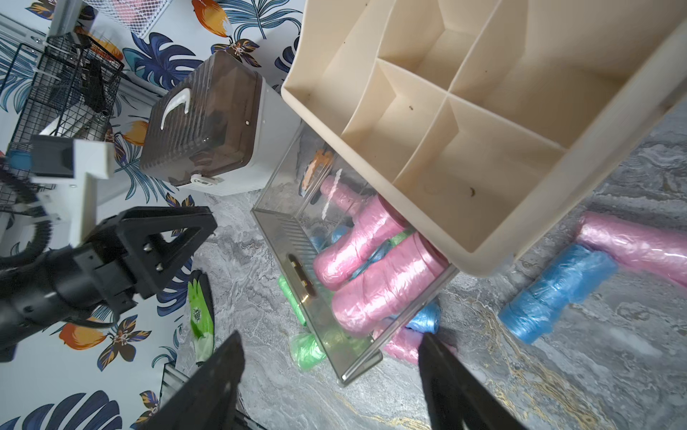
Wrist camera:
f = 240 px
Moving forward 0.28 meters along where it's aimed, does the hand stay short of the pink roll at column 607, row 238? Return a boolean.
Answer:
false
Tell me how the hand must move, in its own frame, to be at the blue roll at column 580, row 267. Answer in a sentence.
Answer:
In the end effector's own frame, reaching the blue roll at column 580, row 267 takes a move of 0.245 meters right, 0.066 meters down and 0.130 meters forward.
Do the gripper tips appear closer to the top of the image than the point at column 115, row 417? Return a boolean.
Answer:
True.
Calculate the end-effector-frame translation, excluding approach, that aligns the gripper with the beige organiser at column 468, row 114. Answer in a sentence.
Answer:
In the plane normal to the approach direction, the tool must move to align with the beige organiser by 0.065 meters right and 0.075 meters up.
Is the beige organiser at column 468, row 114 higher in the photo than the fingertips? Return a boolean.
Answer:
True.
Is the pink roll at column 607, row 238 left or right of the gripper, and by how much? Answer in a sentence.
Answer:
The side offset from the fingertips to the pink roll at column 607, row 238 works out to 0.268 meters right.
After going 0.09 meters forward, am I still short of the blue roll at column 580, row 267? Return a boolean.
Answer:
true
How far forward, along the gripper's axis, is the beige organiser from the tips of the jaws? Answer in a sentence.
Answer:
The approach-axis offset between the TCP and the beige organiser is 0.061 meters.
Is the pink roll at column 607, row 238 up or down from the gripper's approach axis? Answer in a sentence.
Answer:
In gripper coordinates, the vertical direction toward the pink roll at column 607, row 238 is down.
